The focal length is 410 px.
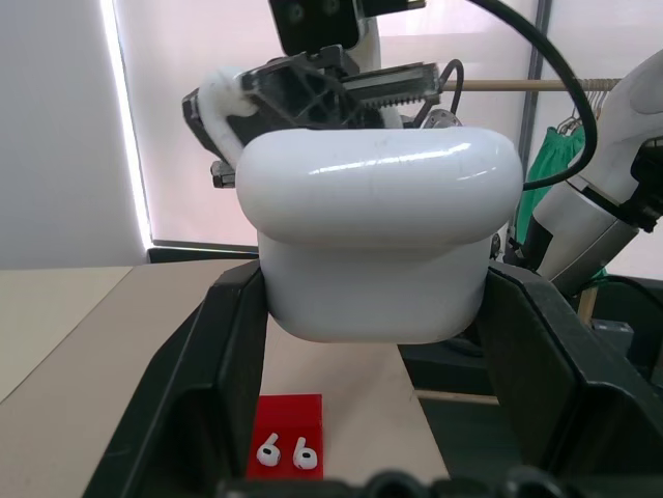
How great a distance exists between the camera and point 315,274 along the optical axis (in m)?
0.087

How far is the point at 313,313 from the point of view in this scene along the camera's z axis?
0.091m

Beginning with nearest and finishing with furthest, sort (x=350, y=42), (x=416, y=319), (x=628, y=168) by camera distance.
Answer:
(x=416, y=319)
(x=350, y=42)
(x=628, y=168)

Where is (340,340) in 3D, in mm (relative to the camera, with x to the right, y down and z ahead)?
(2, 21, 96)

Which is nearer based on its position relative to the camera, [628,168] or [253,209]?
[253,209]

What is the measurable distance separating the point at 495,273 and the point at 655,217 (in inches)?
10.74

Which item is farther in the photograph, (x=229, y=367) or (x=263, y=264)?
(x=263, y=264)

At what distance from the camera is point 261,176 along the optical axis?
0.076 m

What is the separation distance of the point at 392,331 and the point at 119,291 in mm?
636

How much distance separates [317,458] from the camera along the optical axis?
0.305 m

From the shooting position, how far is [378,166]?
2.85 inches

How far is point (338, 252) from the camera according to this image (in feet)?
0.277

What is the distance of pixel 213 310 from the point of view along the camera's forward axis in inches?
2.96

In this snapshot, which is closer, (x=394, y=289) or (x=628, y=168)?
(x=394, y=289)

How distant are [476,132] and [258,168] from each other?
0.041 m

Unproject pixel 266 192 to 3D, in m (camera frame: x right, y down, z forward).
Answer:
(-0.012, -0.011, 0.075)

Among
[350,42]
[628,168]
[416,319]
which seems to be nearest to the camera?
[416,319]

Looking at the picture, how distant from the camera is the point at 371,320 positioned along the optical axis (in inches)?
3.59

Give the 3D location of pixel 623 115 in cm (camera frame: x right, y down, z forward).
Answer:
(20.1, -9.3, 27.7)

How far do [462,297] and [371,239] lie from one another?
2.6 cm

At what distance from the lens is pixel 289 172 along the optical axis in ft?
0.242

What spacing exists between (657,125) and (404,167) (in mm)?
284

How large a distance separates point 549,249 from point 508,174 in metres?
0.297
